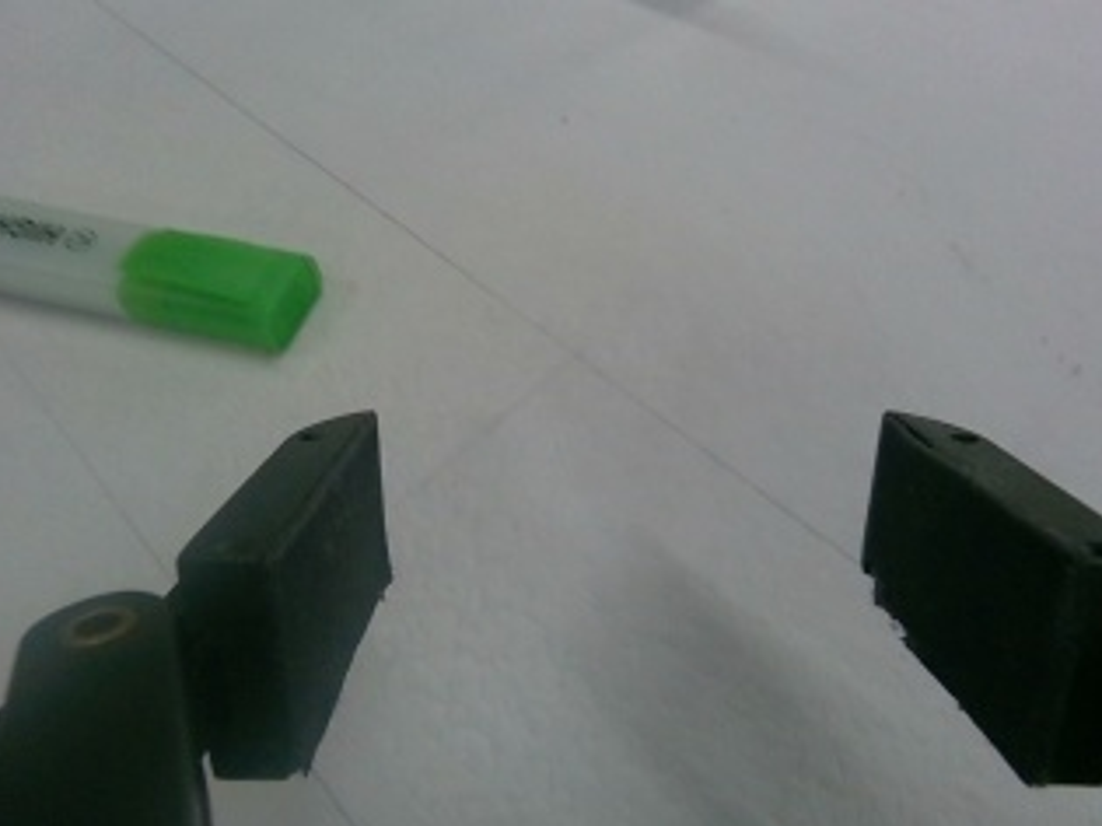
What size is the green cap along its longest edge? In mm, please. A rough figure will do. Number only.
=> 43
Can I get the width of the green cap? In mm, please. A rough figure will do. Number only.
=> 23
